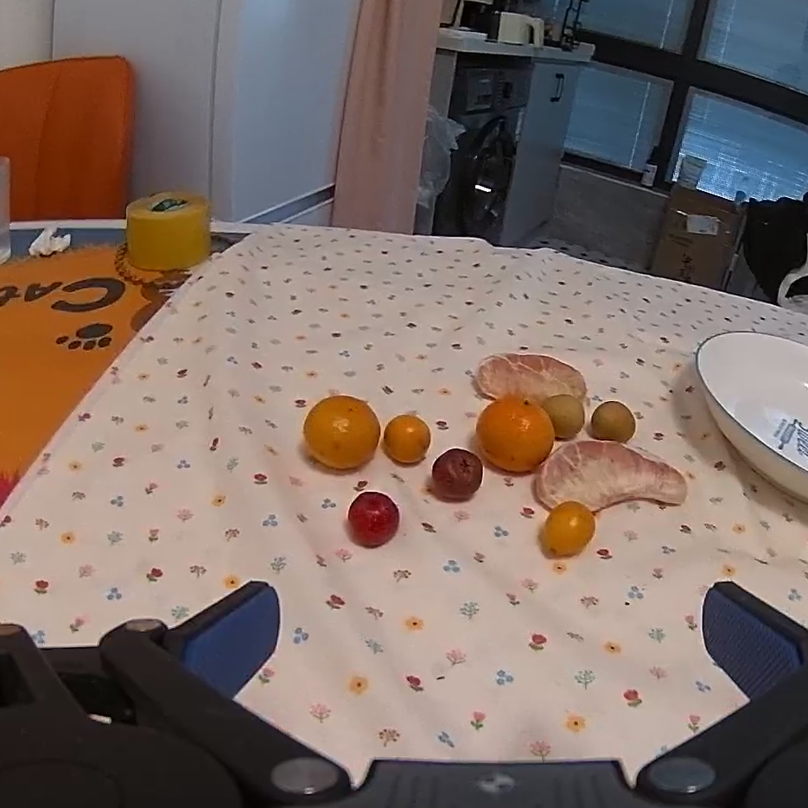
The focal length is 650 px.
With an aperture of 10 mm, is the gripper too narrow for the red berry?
Yes
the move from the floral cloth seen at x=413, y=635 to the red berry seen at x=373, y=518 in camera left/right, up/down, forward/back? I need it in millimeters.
21 mm to the left, 46 mm up, 29 mm forward
